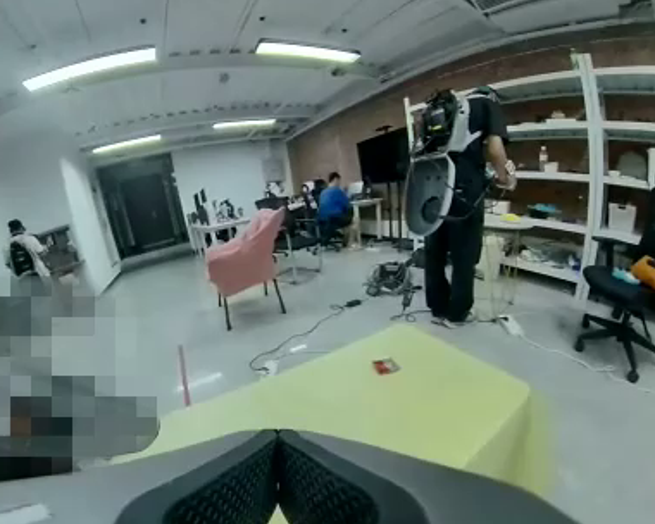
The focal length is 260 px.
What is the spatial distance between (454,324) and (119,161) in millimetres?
6188

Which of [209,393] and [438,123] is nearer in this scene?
[209,393]

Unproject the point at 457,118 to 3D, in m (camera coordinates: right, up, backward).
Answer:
(0.733, 0.803, -1.359)

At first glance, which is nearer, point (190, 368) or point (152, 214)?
point (190, 368)

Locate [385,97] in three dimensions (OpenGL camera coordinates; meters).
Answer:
(0.988, 2.657, -4.009)

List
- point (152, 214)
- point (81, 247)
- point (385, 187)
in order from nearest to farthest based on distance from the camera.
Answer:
point (81, 247) < point (385, 187) < point (152, 214)

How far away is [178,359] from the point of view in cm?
151.1

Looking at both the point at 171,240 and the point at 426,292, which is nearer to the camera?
the point at 426,292

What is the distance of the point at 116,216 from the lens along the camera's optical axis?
14.938 feet

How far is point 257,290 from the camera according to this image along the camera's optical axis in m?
2.713

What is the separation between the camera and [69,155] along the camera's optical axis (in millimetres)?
2948

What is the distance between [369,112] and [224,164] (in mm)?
3132

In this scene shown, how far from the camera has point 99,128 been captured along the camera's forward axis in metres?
3.281

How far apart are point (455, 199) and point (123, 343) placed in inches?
105.12

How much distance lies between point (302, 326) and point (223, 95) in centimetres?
415.3

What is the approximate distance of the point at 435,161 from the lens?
1448 millimetres

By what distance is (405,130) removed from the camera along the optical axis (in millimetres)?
3452

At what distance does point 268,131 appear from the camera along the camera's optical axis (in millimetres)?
5714

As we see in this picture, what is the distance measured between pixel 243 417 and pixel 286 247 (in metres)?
2.324

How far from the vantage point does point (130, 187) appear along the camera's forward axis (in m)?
4.626

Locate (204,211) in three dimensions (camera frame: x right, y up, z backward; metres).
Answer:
(-1.636, 0.729, -3.287)

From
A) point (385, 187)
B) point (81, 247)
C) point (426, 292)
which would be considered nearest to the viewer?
point (426, 292)

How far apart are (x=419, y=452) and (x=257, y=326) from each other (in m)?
1.648
